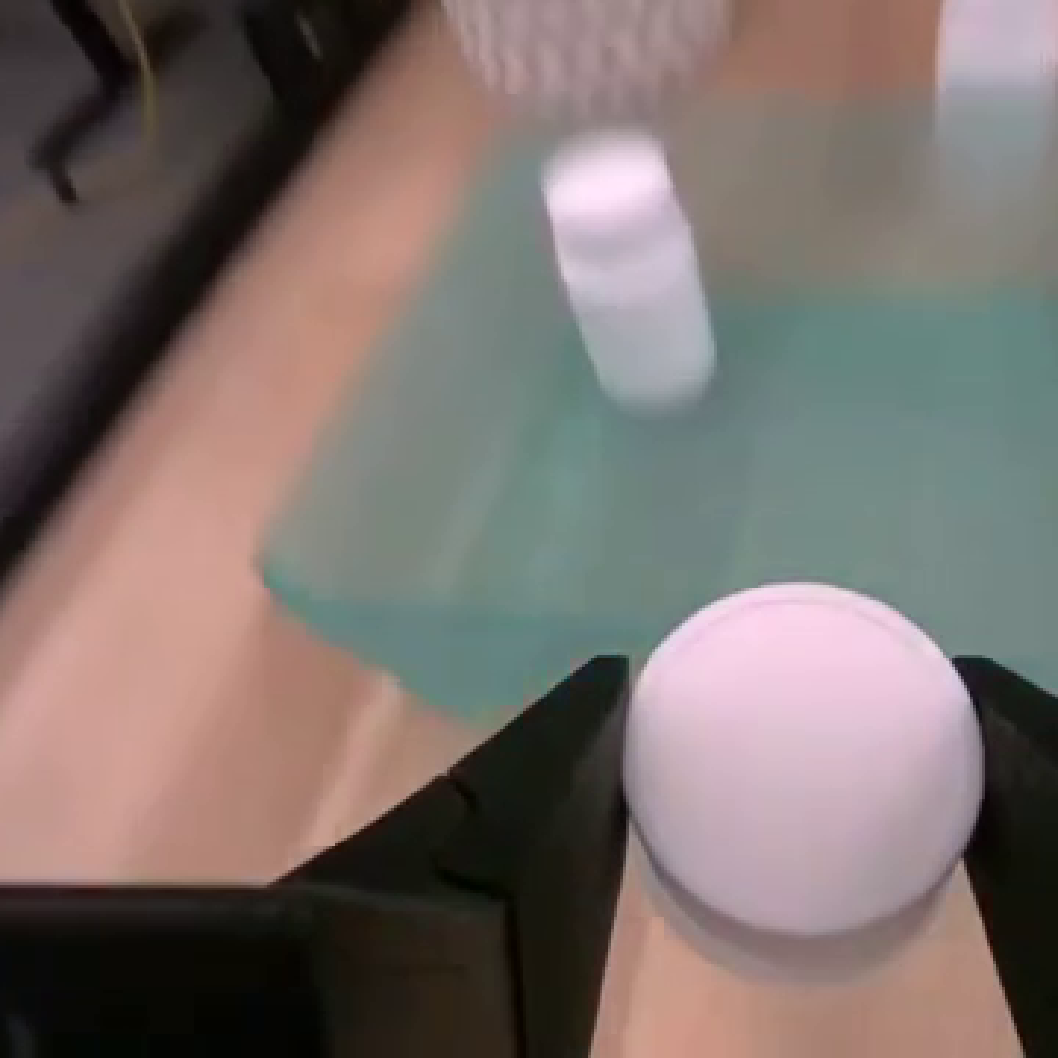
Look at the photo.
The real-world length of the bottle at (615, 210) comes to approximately 8 cm.
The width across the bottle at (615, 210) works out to 4 cm.
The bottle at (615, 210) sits 25 cm from the camera.
